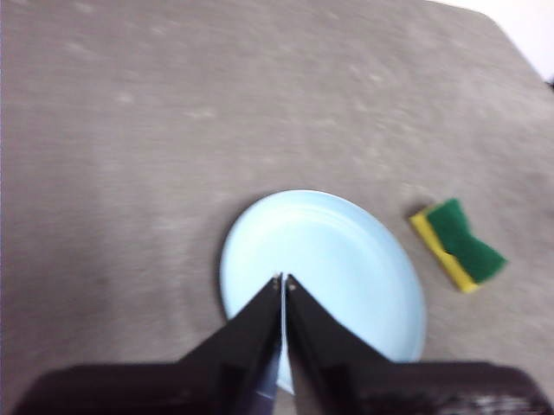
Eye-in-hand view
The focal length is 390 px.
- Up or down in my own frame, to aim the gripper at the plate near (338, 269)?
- down
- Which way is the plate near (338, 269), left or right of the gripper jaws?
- right
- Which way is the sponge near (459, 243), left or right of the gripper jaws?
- right
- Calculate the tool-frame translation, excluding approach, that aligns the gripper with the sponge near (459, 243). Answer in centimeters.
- right 20.3 cm, down 12.6 cm
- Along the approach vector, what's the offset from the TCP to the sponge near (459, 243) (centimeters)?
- 30.0 cm
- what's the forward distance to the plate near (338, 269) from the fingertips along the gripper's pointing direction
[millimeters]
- 232 mm
